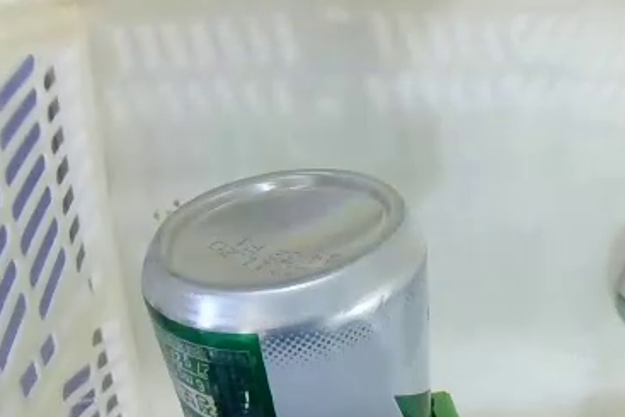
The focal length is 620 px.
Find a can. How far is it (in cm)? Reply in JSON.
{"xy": [283, 281], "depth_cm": 9.6}
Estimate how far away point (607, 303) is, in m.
0.285
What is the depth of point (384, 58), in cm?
24.1
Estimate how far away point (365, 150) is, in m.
0.257
